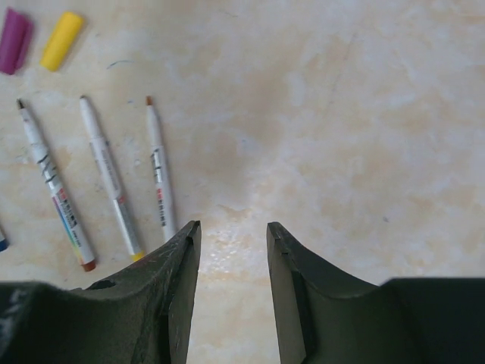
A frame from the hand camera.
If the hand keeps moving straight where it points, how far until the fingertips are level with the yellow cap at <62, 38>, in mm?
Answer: 122 millimetres
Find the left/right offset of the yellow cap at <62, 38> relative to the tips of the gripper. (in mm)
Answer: 117 millimetres left
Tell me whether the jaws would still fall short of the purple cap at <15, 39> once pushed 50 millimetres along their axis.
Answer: yes
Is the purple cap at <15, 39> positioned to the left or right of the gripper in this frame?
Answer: left
